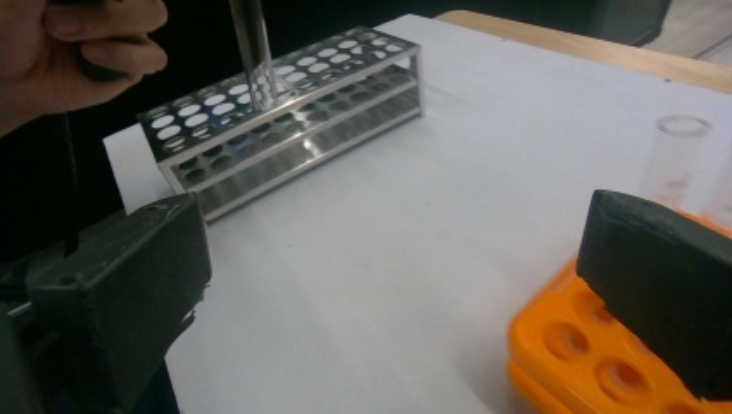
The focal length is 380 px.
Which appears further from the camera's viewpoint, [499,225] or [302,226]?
[302,226]

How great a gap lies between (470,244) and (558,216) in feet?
0.223

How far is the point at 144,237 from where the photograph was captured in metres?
0.065

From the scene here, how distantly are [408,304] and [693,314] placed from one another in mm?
180

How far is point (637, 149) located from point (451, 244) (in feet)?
0.600

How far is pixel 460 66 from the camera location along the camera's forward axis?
0.458 metres

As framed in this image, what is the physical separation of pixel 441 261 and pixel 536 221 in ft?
0.250

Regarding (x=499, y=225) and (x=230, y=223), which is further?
(x=230, y=223)

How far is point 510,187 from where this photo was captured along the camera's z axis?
0.296 m

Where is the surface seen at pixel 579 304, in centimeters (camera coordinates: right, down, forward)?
(9.7, 4.4, 16.9)

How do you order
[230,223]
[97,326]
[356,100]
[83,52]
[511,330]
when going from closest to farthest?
[97,326]
[511,330]
[83,52]
[230,223]
[356,100]

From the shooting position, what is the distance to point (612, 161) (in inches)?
11.75

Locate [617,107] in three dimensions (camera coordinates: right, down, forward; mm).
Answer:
(236, -94, 348)

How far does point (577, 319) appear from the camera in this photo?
0.163 m

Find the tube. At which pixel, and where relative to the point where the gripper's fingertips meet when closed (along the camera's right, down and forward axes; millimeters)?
(254,47), offset (-97, -136, 185)

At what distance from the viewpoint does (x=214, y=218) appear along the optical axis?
0.325 m

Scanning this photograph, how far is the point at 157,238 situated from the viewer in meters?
0.068

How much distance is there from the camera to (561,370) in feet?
0.490

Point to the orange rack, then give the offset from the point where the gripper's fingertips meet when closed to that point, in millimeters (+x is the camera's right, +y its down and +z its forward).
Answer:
[596,370], offset (83, 56, 35)
